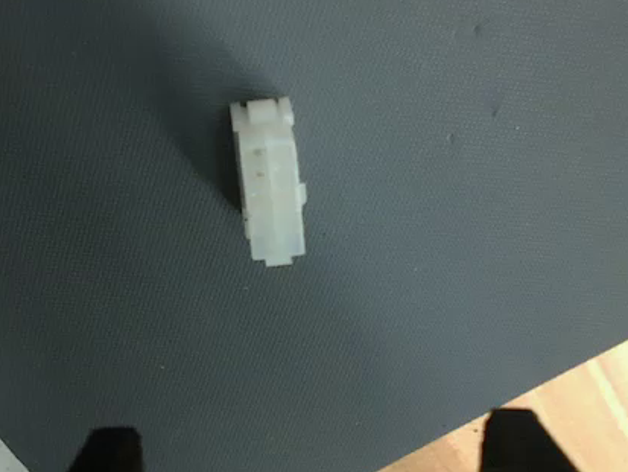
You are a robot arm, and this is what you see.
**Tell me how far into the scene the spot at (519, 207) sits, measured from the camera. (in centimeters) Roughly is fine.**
19 centimeters

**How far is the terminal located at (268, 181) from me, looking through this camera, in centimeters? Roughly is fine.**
17 centimeters

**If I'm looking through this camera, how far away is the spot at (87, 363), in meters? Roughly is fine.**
0.20 meters

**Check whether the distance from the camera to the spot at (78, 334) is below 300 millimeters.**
Yes

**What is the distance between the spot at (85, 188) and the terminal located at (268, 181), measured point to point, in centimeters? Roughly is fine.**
4 centimeters

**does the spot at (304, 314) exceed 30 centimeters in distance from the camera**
No

